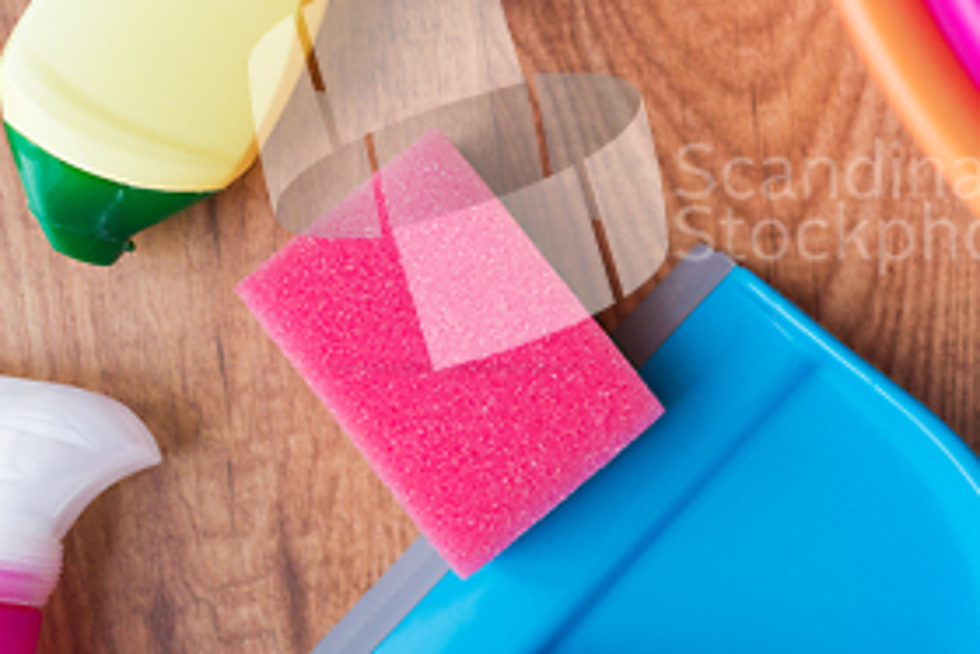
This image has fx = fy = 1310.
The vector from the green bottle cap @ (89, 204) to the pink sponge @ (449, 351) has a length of 9.5 centimetres.
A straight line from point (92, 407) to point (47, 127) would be 7.7 centimetres long.
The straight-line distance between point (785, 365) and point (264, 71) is 15.1 centimetres.
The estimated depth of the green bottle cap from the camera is 31.9 centimetres.
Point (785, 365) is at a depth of 34.0 centimetres.
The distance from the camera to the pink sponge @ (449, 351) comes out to 32.9 centimetres.
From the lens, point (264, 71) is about 31.8 centimetres away.
